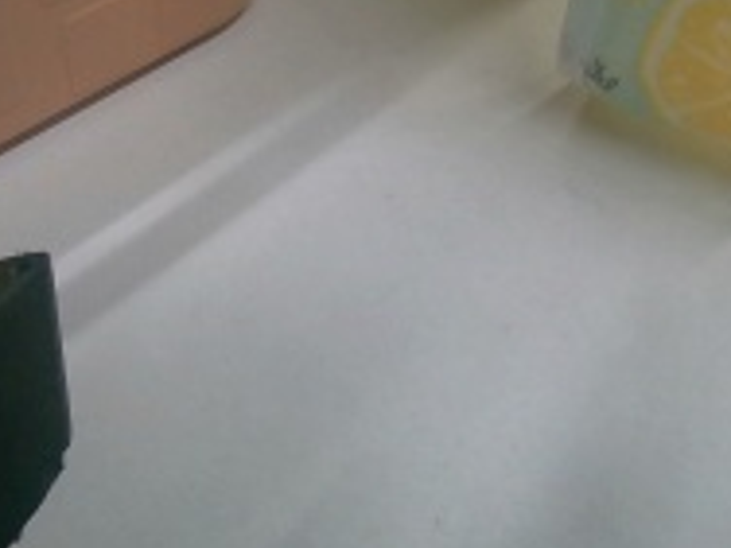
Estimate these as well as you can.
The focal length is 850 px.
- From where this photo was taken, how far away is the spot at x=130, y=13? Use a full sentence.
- The spot at x=130, y=13 lies at roughly 18.0 centimetres from the camera.
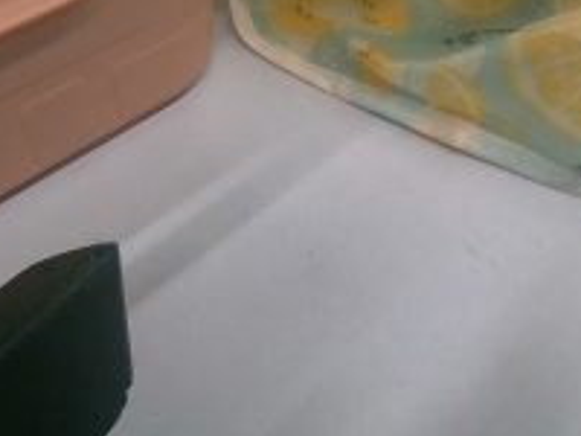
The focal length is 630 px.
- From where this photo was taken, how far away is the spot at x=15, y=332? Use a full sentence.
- The spot at x=15, y=332 lies at roughly 7.2 centimetres from the camera.
